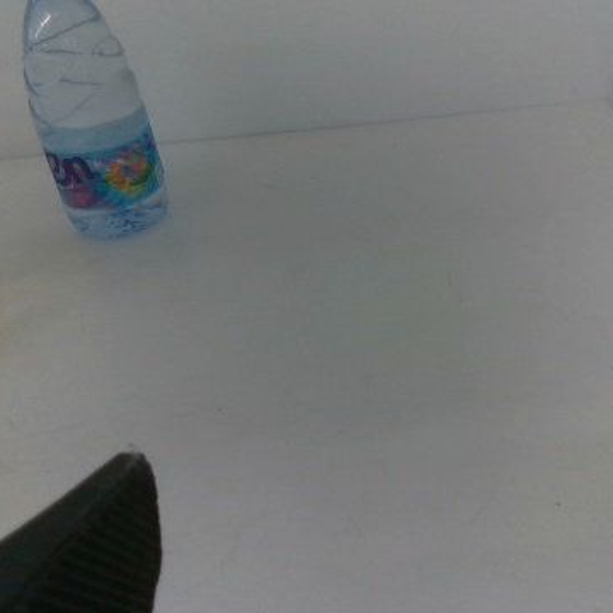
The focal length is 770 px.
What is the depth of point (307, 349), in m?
0.383
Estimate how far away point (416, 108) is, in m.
0.608
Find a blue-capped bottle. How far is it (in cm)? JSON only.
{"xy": [87, 108], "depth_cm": 44.9}
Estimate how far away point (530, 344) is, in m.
0.371
